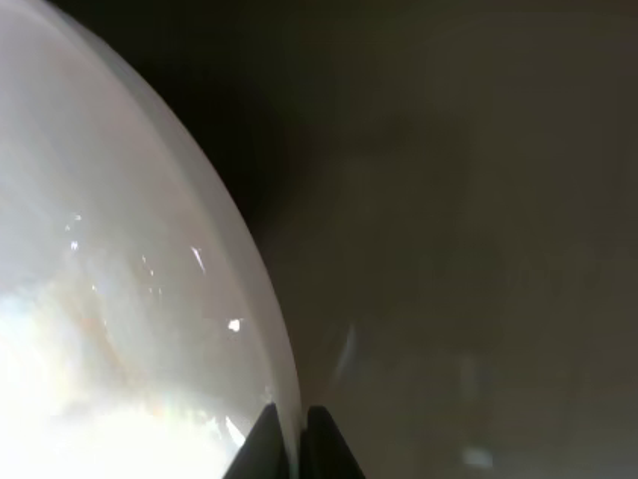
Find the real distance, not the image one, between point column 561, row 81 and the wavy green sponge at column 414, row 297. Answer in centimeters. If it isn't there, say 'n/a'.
n/a
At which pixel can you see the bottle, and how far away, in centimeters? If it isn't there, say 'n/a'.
n/a
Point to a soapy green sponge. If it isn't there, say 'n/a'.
n/a
Find a glossy plate and give the pixel. If it isn't there, say 'n/a'.
column 11, row 282
